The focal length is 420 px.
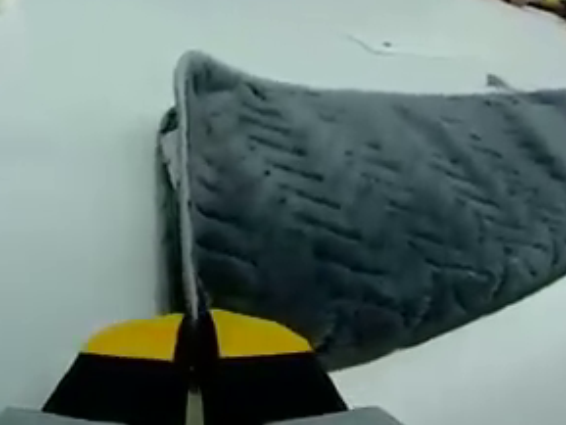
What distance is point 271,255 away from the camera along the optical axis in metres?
0.15

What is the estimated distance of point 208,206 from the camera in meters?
0.16

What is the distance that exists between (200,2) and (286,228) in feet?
1.26

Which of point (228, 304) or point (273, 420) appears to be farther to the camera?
point (228, 304)

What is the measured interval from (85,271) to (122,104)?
13.0 centimetres

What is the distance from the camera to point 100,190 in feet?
0.58

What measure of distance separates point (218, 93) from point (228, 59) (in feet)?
0.35

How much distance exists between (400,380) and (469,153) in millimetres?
153

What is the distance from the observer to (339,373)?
0.452 feet

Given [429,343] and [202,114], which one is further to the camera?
[202,114]

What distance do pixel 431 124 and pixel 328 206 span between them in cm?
12.6

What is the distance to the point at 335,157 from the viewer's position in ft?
0.66

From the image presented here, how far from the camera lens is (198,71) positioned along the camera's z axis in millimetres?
214

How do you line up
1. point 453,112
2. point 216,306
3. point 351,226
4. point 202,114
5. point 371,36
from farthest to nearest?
point 371,36 > point 453,112 > point 202,114 > point 351,226 > point 216,306

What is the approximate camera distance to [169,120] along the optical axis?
0.22 metres

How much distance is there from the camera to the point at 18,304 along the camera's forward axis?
0.408 feet

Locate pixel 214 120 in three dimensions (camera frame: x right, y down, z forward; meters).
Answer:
(-0.035, -0.047, 0.205)

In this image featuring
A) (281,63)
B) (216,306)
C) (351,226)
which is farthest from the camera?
(281,63)

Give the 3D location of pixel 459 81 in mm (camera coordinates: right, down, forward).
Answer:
(183, -120, 379)

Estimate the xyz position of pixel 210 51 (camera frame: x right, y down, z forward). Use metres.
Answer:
(-0.057, -0.131, 0.319)

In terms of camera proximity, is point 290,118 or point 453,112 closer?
point 290,118

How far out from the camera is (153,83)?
26.2cm

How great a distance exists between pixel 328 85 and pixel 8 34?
0.956 ft
